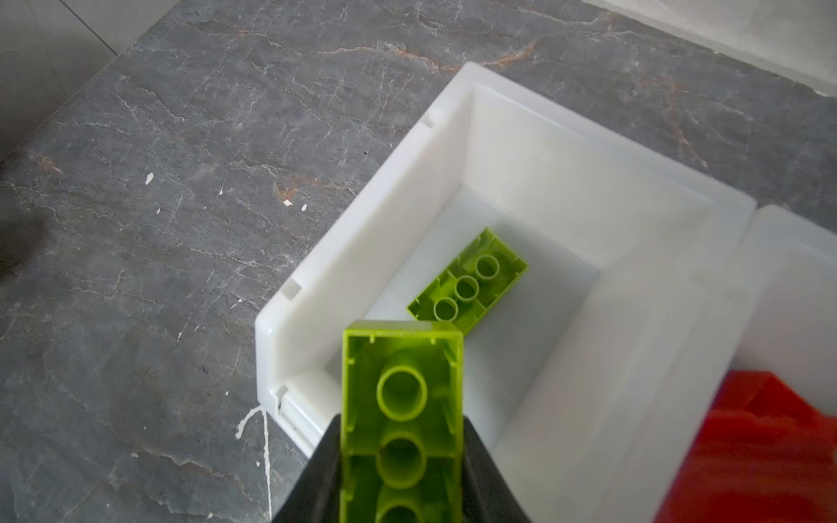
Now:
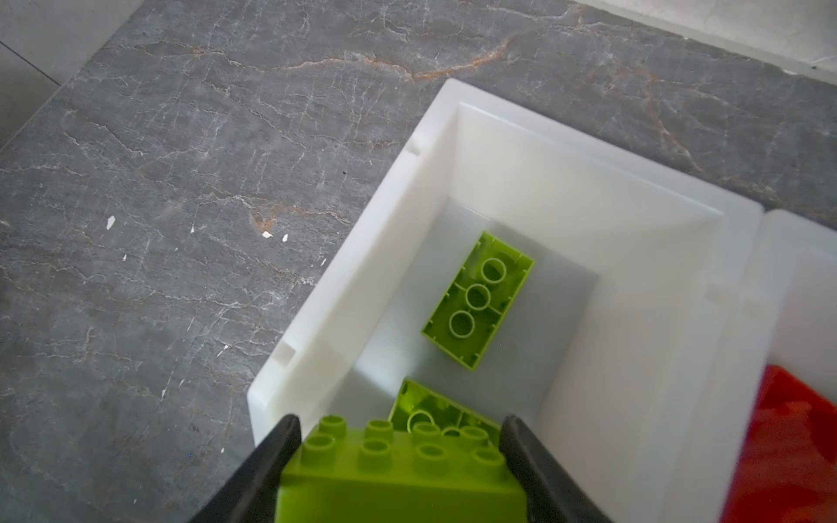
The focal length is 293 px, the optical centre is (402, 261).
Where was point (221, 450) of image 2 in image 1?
[226, 393]
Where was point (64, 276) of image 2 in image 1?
[104, 222]
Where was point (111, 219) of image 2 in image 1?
[150, 175]
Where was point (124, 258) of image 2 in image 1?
[158, 211]
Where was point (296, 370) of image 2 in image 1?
[301, 306]
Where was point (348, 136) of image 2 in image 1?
[373, 120]
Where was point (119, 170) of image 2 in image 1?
[161, 132]
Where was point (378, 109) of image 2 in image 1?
[403, 97]
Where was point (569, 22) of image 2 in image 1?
[598, 28]
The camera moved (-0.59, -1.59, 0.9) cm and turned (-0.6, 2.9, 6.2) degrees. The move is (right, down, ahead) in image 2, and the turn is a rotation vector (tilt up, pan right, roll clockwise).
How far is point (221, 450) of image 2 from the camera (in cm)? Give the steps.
Same point in image 1: (226, 393)
Lens distortion: small, but non-square pixels can throw off triangulation
Depth by eye ≈ 17.2 cm
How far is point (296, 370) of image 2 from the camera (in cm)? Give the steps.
Same point in image 1: (301, 306)
Lens distortion: small
With the camera's turn undone = (301, 306) rotated by (0.6, -2.9, -6.2) degrees = (290, 315)
Parallax in y = 315 - 370 = -55 px
Pixels from centre = 315 - 261 = 54 px
Depth = (focal length × move down - pixels from centre × move ahead) / parallax = (293 × (-1.59) - 54 × 0.9) / (-55) = (-465.87 - 48.6) / (-55) = -514.47 / (-55) = 9.4 cm
